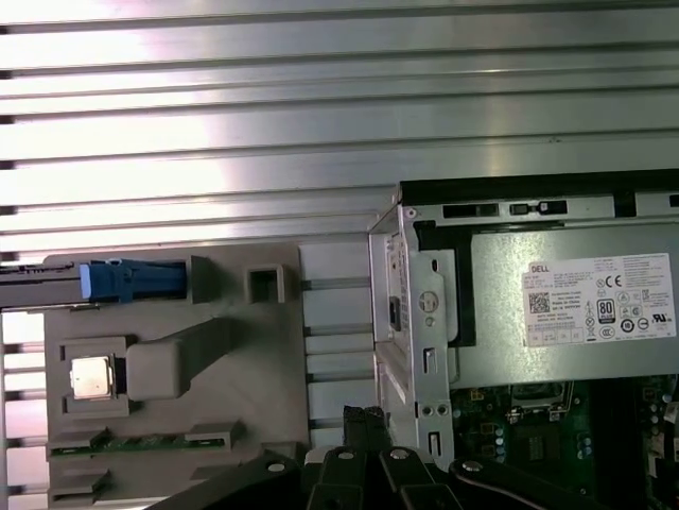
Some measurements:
Figure out whether the holder at (266, 352) or the disk at (133, 281) is nearer the camera.
the disk

From where this photo was taken, how far away is the surface at (512, 55), in cm?
37.2 cm

How far off is the surface at (460, 94) from whoever took this picture, in cm?
37.0 cm

The surface at (641, 268) — depth, in cm?
20.9 cm

in the picture how much farther away the surface at (640, 77) is than the surface at (89, 296)
(in cm)
17.9 cm

